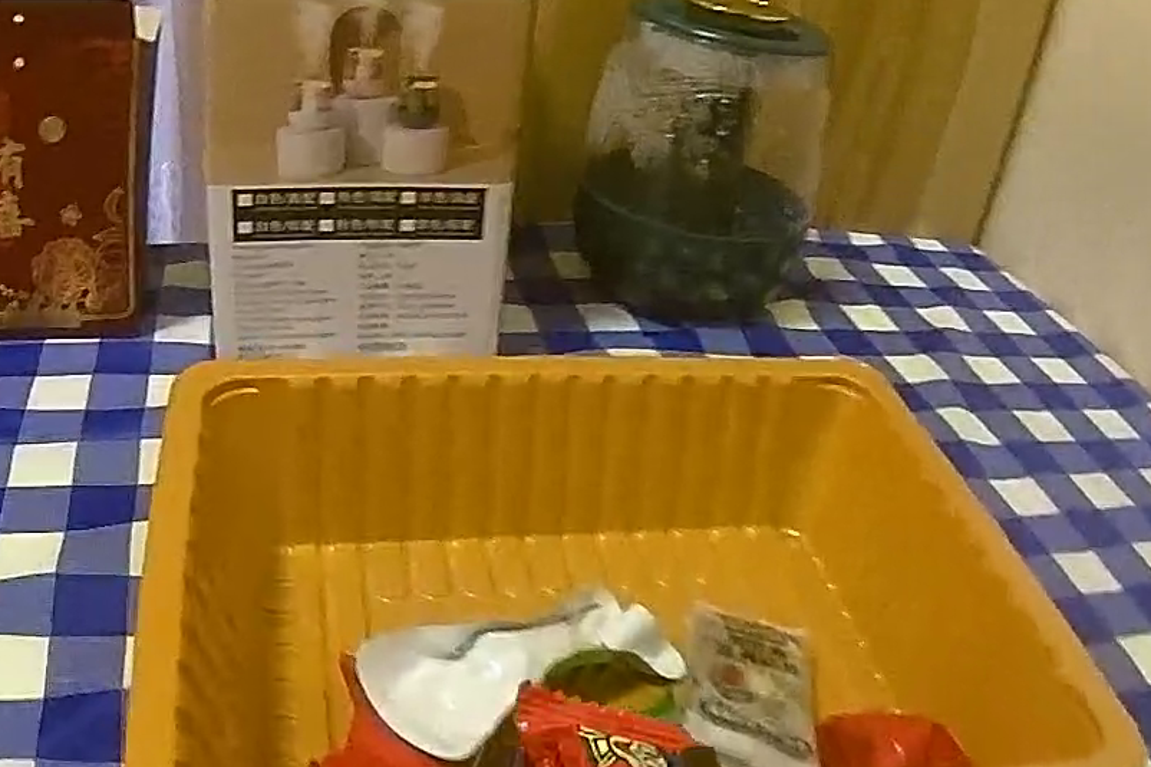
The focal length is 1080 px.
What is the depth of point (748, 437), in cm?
42.0
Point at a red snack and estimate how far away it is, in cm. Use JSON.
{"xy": [860, 749], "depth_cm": 30.5}
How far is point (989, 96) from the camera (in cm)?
67.9
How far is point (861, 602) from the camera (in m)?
0.402
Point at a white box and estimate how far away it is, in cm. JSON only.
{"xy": [365, 61], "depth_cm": 39.9}
